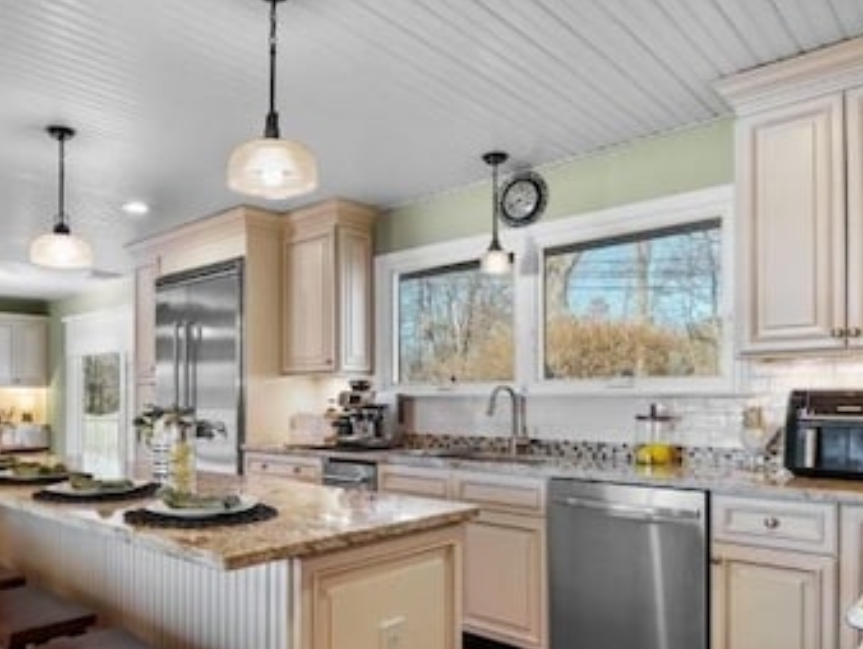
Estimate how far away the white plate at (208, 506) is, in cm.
188.5
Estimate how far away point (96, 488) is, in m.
2.298
